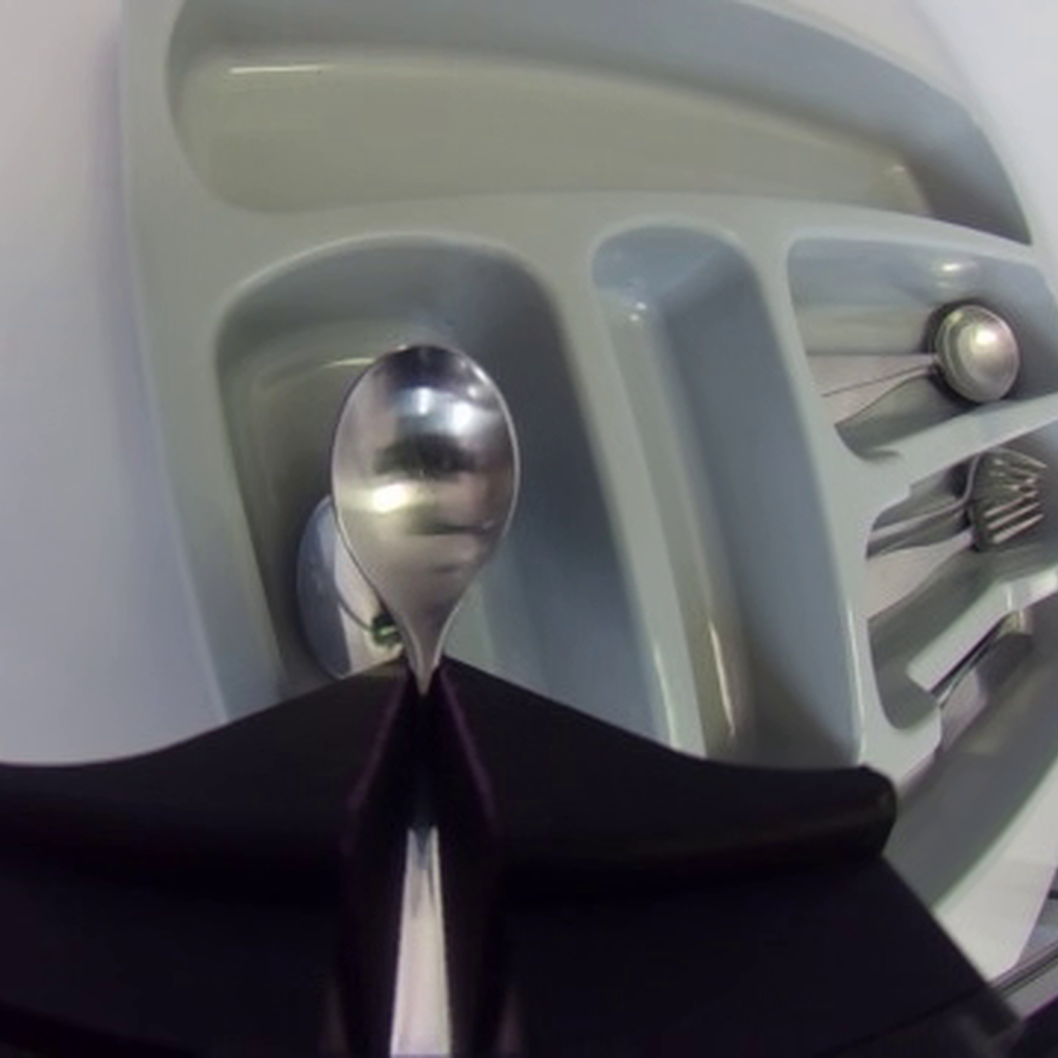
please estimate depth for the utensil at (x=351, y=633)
11.1 centimetres

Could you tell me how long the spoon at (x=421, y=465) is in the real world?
5.1 centimetres

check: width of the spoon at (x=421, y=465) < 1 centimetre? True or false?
false

